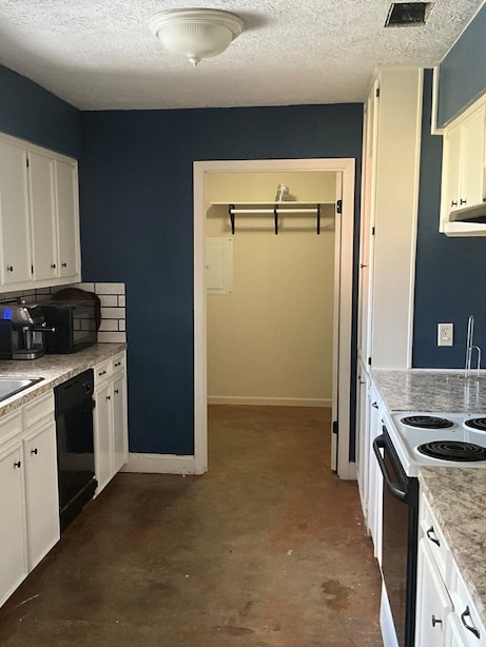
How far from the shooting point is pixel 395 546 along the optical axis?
217 cm

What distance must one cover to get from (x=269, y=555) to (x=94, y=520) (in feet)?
3.46

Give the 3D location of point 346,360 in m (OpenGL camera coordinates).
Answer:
(0.67, -0.24, -4.38)

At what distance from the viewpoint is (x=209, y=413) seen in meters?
6.08

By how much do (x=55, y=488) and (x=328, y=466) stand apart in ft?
6.91

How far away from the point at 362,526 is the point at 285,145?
2.34 m

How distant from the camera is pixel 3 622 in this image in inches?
107

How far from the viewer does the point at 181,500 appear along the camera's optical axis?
409 centimetres

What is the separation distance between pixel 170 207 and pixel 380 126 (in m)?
1.57

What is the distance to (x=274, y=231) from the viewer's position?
6.19 metres

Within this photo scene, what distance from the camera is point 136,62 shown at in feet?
10.7

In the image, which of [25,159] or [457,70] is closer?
[457,70]

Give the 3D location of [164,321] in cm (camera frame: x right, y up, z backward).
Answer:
(-52, 1, -448)

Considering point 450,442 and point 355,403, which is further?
point 355,403

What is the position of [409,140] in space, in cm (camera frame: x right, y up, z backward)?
(81, 89, -336)

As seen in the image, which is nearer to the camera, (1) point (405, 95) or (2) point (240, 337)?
(1) point (405, 95)

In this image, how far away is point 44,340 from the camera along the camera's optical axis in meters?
3.97

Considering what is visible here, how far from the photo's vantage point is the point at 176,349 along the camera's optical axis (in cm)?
448

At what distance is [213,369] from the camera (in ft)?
21.2

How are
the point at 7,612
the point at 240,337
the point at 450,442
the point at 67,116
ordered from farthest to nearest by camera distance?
1. the point at 240,337
2. the point at 67,116
3. the point at 7,612
4. the point at 450,442

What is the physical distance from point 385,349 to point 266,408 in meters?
2.98

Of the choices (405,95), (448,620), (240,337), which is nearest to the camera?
(448,620)

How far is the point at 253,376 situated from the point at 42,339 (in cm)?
284
